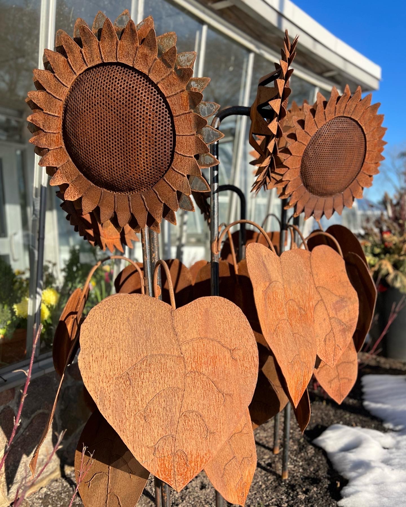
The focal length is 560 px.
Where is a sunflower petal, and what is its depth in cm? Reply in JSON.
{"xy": [128, 44], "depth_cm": 121.3}
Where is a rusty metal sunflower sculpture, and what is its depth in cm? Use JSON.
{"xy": [123, 121], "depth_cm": 123.6}
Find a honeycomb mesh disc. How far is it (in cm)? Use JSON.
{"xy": [118, 128], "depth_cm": 124.2}
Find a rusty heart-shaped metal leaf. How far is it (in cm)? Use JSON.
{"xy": [170, 377], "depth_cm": 116.2}
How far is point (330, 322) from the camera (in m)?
1.53
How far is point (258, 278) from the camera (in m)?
1.30
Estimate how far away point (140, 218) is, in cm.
130.8
